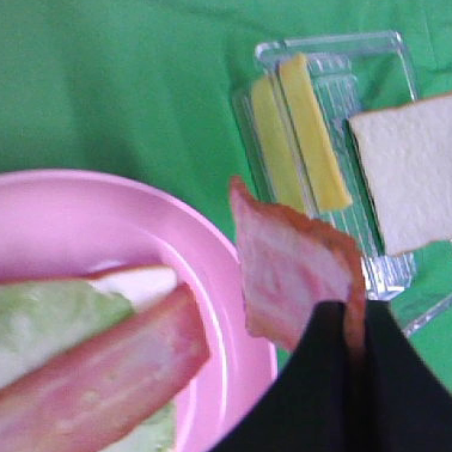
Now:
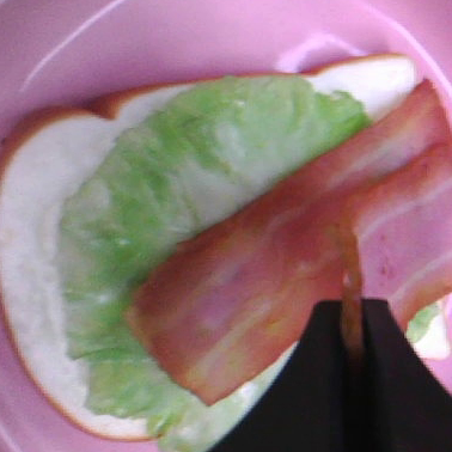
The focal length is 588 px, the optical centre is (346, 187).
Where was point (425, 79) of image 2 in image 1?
[183, 282]
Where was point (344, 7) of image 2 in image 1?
[127, 230]
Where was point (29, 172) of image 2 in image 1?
out of view
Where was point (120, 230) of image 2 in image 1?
out of view
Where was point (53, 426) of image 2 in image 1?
out of view
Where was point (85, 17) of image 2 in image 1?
out of view
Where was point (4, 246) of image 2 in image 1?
out of view
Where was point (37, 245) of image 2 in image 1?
out of view
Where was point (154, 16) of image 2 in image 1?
out of view
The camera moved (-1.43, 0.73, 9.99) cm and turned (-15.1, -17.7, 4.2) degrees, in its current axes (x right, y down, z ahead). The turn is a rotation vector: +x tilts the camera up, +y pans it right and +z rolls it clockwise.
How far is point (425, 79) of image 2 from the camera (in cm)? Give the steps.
Same point in image 1: (183, 282)
Lens distortion: small
Corrected for the turn = (183, 282) rotated by (15.1, 17.7, -4.2) degrees = (371, 129)
Parallax in x = 371 - 425 = -54 px
Pixels from centre = 371 - 346 = 25 px
Depth = (focal length · move right - pixels from centre · move ahead) / parallax = (588 · (-1.43) - 25 · 9.99) / (-54) = (-840.84 - 249.75) / (-54) = -1090.59 / (-54) = 20.2 cm
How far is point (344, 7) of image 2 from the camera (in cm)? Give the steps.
Same point in image 1: (127, 230)
Lens distortion: small
Corrected for the turn = (127, 230) rotated by (15.1, 17.7, -4.2) degrees = (315, 83)
Parallax in y = 83 - 7 = 76 px
Pixels from centre = 83 - 187 = -104 px
Depth = (focal length · move down - pixels from centre · move ahead) / parallax = (588 · 0.73 - (-104) · 9.99) / 76 = (429.24 - (-1038.96)) / 76 = 1468.2 / 76 = 19.3 cm
